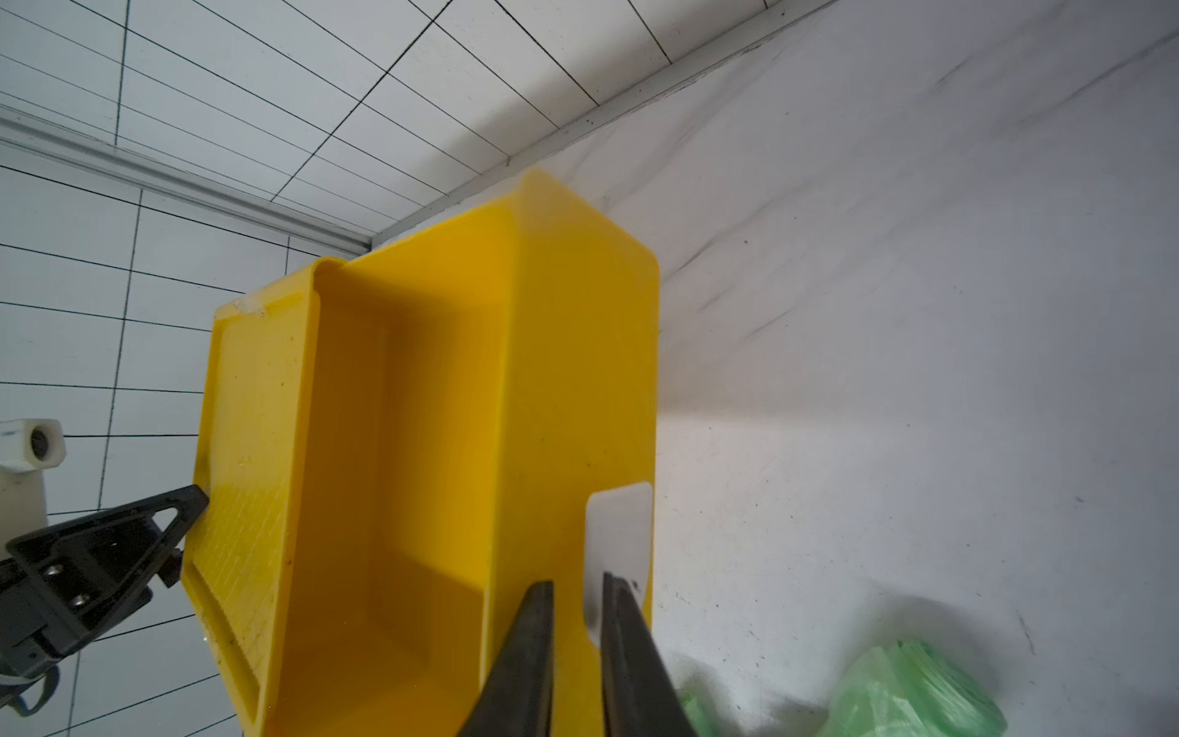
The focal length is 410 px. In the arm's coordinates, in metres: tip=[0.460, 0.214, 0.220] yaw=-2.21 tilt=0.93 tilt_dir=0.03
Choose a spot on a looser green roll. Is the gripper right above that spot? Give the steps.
Looser green roll: at (902, 692)
Where the gripper would land: (589, 599)
Gap right in the picture ≈ 0.044 m
Gap up in the picture ≈ -0.061 m
Picture right, in the arm's axes = (cos(yaw), sin(yaw)) = (cos(-2.21), sin(-2.21)) = (-0.597, -0.803)
Picture up, in the arm's axes = (-sin(yaw), cos(yaw)) = (0.803, -0.597)
Move = gap right × picture right + gap up × picture up = 0.044 × (-0.597, -0.803) + (-0.061) × (0.803, -0.597) = (-0.075, 0.001) m
New position = tip + move = (0.460, 0.214) + (-0.075, 0.001) = (0.385, 0.215) m
Distance to move = √((-0.075)² + 0.001²) = 0.075 m
Lined up (within 0.02 m)? 0.075 ≥ 0.02, so no
